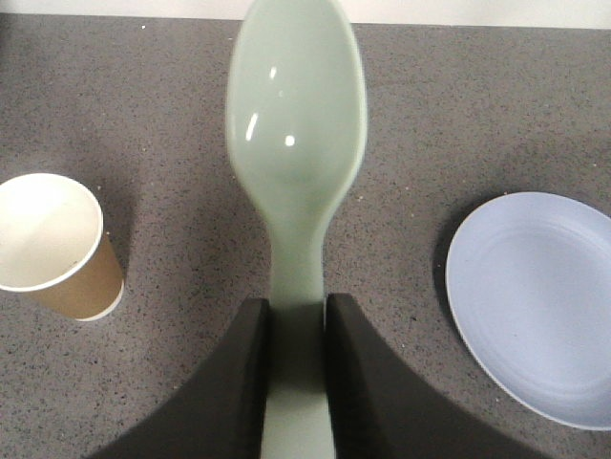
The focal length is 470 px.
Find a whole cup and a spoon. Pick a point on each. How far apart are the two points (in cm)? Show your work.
Whole cup: pixel (56, 251), depth ≈ 40.9 cm
Spoon: pixel (296, 114), depth ≈ 15.7 cm
Difference across the image ≈ 21.7 cm
Depth difference = 40.9 − 15.7 = 25.2 cm
Straight-line distance = √(difference across the image² + depth difference²) = √(21.7² + 25.2²) = 33.3 cm
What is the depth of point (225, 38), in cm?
61.0
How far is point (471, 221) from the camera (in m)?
0.474
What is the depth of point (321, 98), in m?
0.157
